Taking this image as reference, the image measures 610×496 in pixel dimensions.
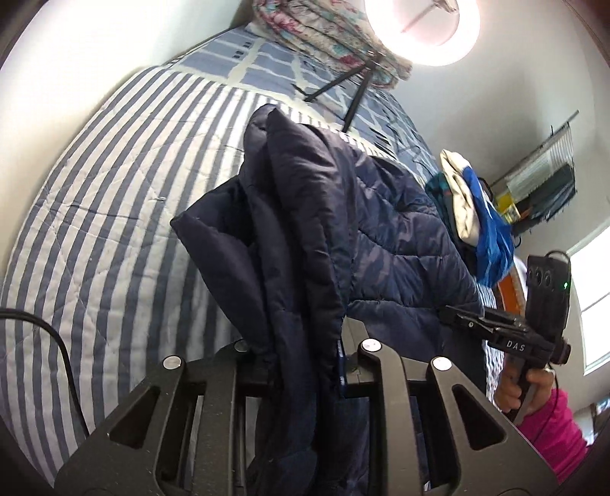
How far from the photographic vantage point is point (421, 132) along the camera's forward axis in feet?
5.057

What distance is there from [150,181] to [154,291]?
11.7cm

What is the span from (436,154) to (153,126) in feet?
6.832

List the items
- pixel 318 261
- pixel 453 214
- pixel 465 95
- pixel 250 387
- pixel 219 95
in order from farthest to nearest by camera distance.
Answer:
pixel 465 95, pixel 453 214, pixel 219 95, pixel 318 261, pixel 250 387

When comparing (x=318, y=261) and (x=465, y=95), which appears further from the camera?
(x=465, y=95)

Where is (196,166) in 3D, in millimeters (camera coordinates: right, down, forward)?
(-125, -86, 237)

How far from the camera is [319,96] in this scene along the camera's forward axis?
534 millimetres

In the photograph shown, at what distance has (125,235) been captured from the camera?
0.161 metres

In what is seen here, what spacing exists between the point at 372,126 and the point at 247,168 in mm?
670

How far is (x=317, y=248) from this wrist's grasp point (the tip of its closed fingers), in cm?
5.2

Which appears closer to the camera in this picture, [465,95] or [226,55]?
[226,55]

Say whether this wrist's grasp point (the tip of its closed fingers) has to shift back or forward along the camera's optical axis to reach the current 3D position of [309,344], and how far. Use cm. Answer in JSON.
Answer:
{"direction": "back", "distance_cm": 4.7}

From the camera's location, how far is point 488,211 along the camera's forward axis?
393 millimetres

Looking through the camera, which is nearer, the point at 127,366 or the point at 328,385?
the point at 328,385

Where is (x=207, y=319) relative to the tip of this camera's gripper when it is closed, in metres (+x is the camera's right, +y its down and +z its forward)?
(-0.080, 0.029, 0.041)

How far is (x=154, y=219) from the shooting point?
18.6 centimetres

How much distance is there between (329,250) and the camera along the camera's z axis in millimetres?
93

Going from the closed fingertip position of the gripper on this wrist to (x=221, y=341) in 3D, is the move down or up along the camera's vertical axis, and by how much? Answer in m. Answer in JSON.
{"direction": "down", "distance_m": 0.046}

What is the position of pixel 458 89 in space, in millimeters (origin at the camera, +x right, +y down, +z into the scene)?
(1101, -1097, 1143)

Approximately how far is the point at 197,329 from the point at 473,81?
6.529 feet

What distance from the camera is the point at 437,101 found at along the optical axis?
4.170ft

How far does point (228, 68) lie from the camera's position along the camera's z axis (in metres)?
0.414

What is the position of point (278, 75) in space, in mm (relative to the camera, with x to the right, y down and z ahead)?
(-75, -449, 512)

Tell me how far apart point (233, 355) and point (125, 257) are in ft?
0.504

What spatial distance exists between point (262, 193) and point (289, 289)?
4.2 cm

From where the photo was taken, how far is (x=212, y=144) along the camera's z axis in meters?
0.263

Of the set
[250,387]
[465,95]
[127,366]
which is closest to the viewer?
[250,387]
